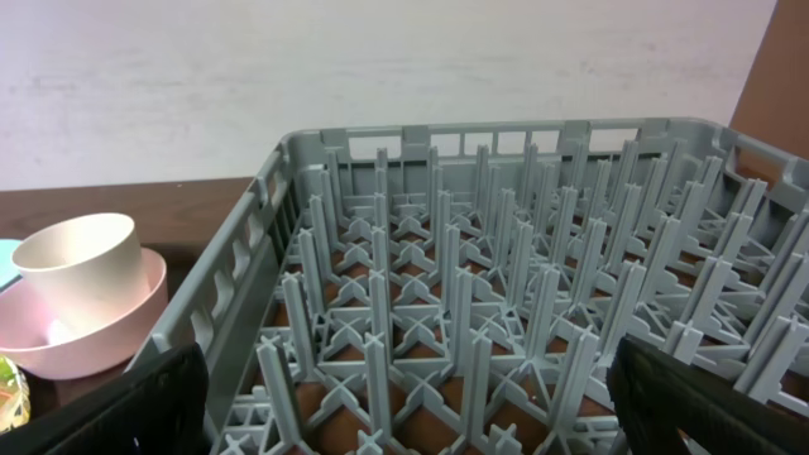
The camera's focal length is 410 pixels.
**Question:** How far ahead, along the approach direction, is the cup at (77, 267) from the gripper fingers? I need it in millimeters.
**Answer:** 164 mm

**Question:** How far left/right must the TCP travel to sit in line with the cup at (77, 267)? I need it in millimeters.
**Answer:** left 219 mm

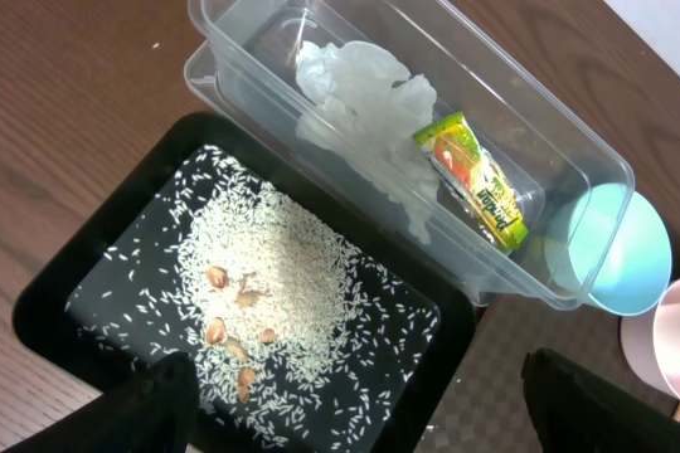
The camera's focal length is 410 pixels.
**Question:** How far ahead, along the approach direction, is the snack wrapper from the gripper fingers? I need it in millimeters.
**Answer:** 276 mm

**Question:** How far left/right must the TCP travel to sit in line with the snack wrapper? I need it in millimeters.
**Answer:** right 91 mm

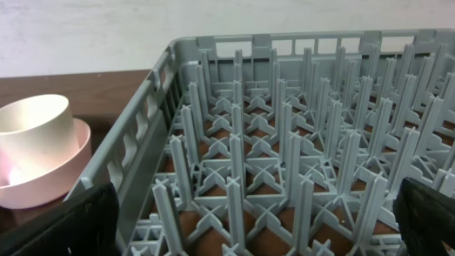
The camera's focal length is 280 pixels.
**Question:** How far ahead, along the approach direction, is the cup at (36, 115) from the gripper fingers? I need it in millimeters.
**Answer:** 213 mm

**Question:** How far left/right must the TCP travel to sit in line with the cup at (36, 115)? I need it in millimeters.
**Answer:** left 249 mm

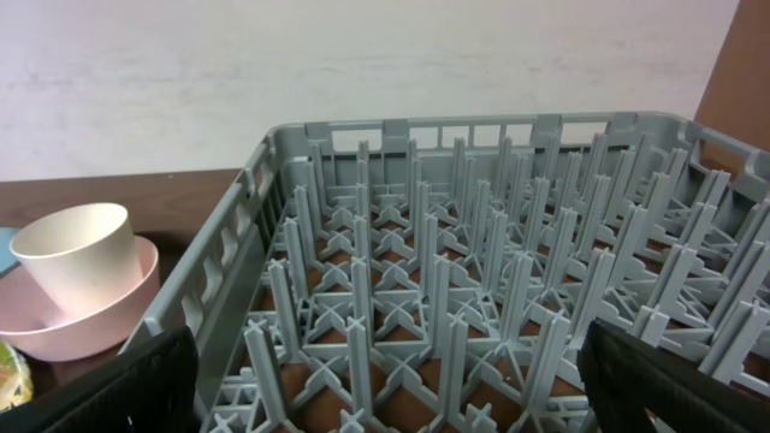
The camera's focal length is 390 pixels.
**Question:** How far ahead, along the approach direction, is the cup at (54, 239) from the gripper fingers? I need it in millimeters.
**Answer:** 198 mm

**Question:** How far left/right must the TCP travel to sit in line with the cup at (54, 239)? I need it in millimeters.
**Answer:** left 262 mm

